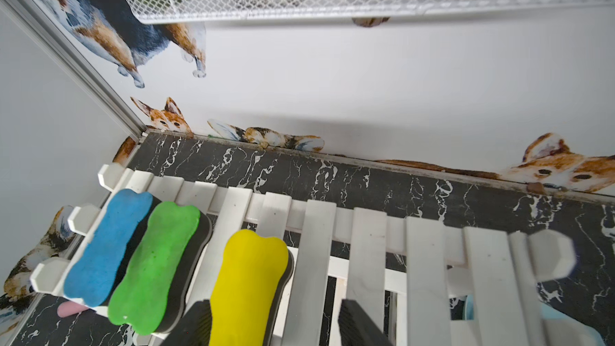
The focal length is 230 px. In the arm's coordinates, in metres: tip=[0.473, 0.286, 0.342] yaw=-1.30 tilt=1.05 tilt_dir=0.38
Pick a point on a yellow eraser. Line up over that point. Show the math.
Yellow eraser: pixel (234, 338)
Where the gripper would land: (292, 321)
Offset right in the picture ~ -0.024 m
Offset up in the picture ~ -0.008 m
Picture right, in the arm's axes = (cos(yaw), sin(yaw)) = (cos(-1.30), sin(-1.30)) = (0.267, -0.964)
Picture up, in the arm's axes = (-sin(yaw), cos(yaw)) = (0.964, 0.267)
Move = offset right * picture right + offset up * picture up = -0.024 * (0.267, -0.964) + (-0.008) * (0.964, 0.267) = (-0.014, 0.021) m
Goal = tip + move = (0.473, 0.286) + (-0.014, 0.021) = (0.459, 0.307) m
Distance to move = sqrt((-0.014)**2 + 0.021**2) = 0.025 m
Lined up before the move (within 0.02 m)? 0.025 >= 0.02, so no
